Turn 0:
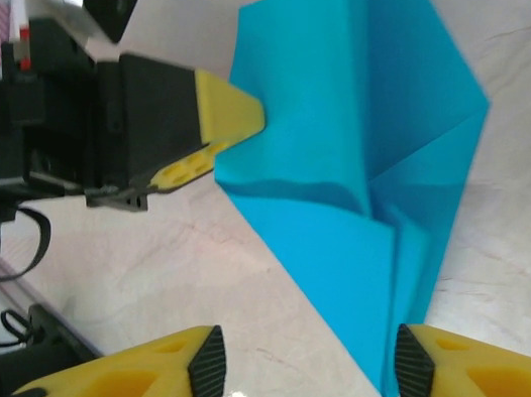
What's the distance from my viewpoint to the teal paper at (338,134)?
7.5 inches
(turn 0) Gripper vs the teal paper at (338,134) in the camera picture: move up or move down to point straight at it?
Up
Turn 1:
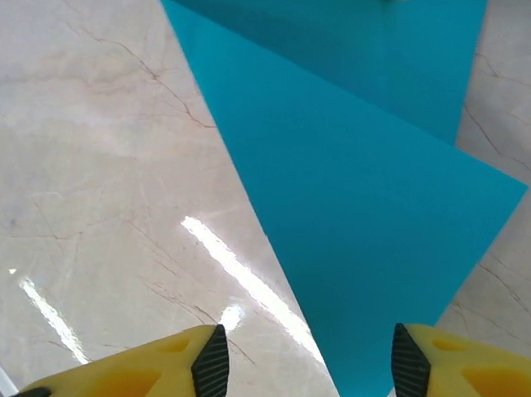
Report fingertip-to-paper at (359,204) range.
1.9 inches
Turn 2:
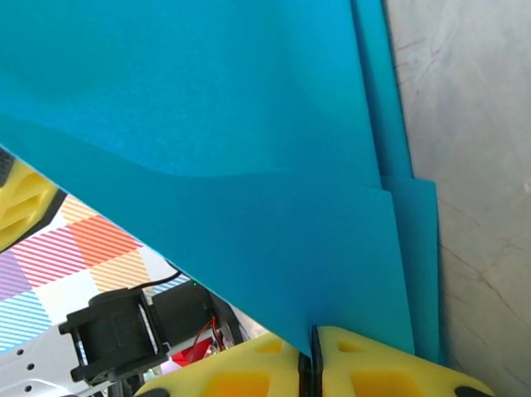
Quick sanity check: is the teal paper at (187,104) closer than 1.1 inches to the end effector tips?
No
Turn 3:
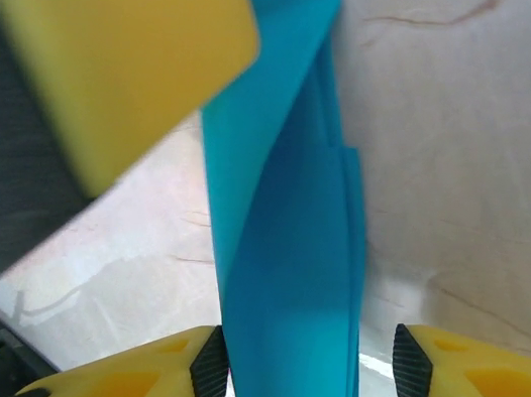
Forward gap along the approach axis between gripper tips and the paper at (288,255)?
0.8 inches
